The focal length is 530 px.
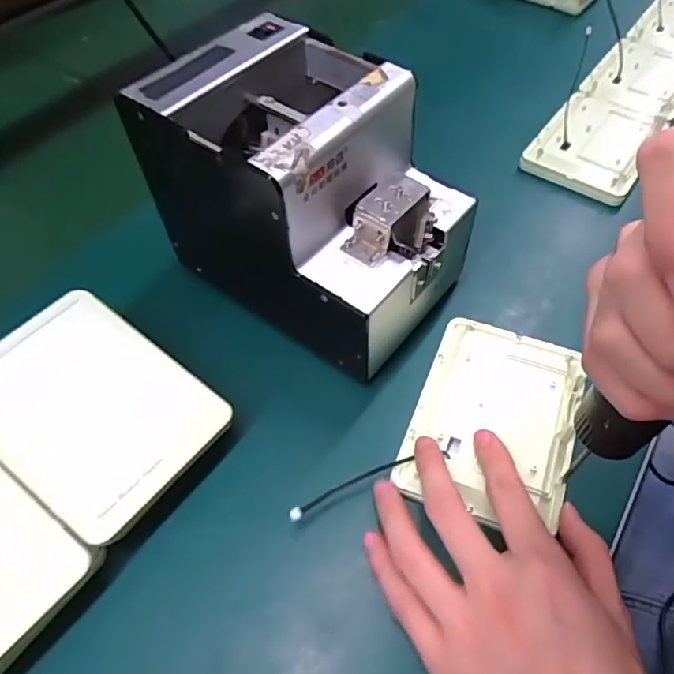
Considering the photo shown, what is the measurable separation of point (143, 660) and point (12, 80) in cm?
63.4

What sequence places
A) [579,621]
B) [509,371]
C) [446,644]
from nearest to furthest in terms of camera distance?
[579,621] < [446,644] < [509,371]

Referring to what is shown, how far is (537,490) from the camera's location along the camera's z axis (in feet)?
0.98

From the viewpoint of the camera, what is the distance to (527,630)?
0.23 meters

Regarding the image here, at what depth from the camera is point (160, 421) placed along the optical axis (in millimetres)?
318

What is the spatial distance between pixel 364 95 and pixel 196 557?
0.28 m

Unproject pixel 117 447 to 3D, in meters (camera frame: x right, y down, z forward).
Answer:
(-0.122, 0.062, 0.310)

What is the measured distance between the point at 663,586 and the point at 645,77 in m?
0.49

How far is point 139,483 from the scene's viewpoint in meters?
0.30

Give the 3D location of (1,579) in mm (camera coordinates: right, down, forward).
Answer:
(-162, 118, 273)

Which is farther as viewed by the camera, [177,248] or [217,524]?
[177,248]

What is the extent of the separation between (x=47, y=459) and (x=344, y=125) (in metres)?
0.24

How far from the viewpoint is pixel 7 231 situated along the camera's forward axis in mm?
516

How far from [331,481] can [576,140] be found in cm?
38.2

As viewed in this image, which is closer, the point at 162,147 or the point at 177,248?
the point at 162,147

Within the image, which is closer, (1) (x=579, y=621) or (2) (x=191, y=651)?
(1) (x=579, y=621)

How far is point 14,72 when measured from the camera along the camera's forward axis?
638 millimetres

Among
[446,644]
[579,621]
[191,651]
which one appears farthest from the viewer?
[191,651]

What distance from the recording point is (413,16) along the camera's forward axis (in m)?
0.67

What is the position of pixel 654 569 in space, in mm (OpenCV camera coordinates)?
(274, 200, 434)

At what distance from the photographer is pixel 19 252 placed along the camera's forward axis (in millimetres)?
514

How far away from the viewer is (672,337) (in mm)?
160

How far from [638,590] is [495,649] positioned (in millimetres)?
278
